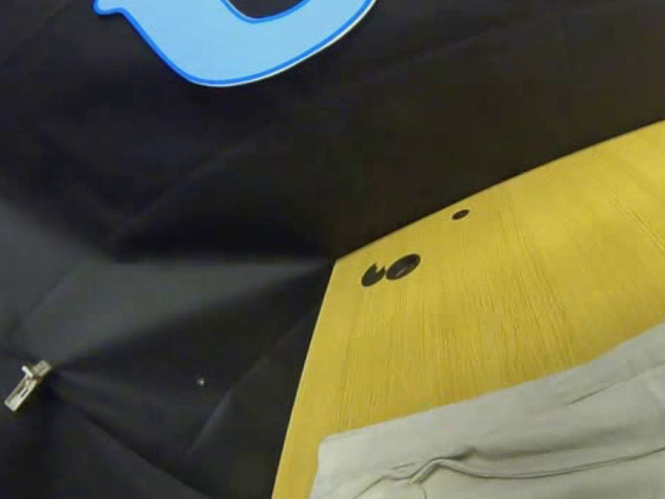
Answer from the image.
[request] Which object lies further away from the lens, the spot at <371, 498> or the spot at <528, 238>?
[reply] The spot at <528, 238>
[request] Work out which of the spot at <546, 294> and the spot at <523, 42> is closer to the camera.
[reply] The spot at <546, 294>
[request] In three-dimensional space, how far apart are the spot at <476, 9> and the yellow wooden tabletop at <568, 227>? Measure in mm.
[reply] 345 millimetres
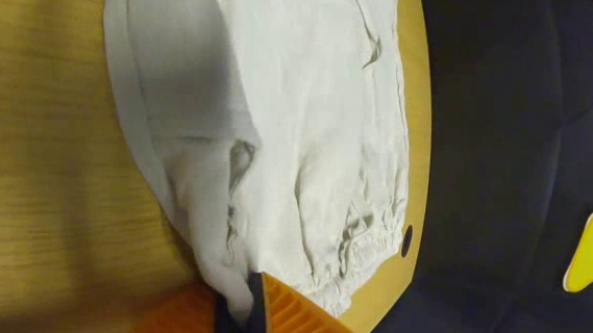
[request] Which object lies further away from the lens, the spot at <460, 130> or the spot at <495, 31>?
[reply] The spot at <460, 130>
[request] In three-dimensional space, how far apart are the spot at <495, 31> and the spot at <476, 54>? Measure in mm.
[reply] 67 millimetres
